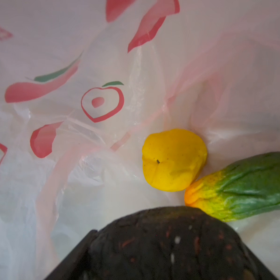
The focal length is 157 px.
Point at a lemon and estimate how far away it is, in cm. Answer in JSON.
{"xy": [173, 160], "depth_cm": 17.4}
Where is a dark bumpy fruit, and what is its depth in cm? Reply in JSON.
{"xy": [166, 237], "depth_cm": 6.9}
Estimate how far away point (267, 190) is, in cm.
12.8
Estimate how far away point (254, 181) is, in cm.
13.2
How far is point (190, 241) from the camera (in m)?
0.07
